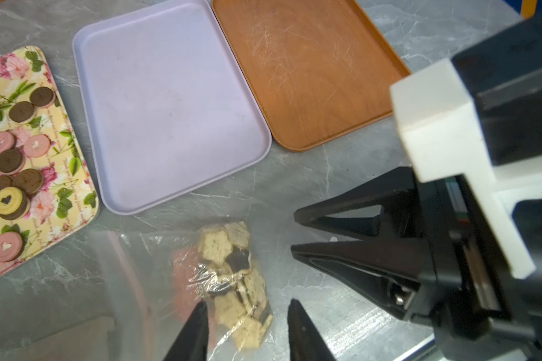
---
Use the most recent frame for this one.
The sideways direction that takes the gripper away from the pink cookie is right.
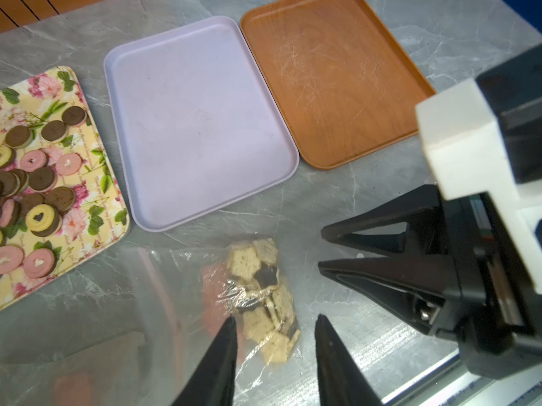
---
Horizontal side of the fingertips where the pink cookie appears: left
